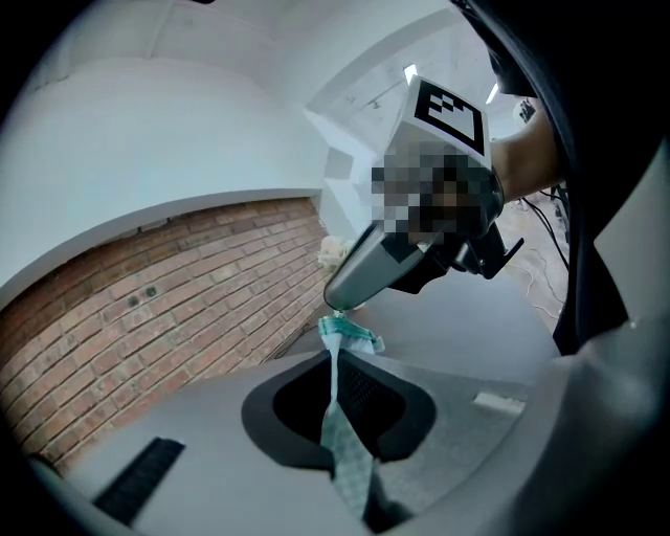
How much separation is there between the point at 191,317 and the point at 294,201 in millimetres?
891

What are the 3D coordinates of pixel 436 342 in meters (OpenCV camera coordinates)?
(0.215, 0.154, 0.283)

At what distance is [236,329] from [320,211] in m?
0.94

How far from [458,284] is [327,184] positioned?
0.98 m

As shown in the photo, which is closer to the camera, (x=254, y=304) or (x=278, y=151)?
(x=254, y=304)

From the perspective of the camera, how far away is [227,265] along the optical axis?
589 millimetres

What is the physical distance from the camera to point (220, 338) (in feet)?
1.58

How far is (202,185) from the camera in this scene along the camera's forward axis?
0.46m

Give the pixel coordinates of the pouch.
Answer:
(347, 461)

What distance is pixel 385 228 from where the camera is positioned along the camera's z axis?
0.09 m

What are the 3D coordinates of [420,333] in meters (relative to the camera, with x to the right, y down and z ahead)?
(0.205, 0.151, 0.334)

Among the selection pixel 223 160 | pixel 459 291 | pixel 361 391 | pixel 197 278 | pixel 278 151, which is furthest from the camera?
pixel 278 151

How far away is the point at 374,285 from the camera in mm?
102

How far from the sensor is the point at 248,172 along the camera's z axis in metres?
0.63

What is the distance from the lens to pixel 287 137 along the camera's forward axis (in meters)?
0.93

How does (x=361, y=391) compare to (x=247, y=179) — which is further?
(x=247, y=179)

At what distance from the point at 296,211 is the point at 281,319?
2.245 feet

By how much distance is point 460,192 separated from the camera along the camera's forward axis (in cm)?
7.4
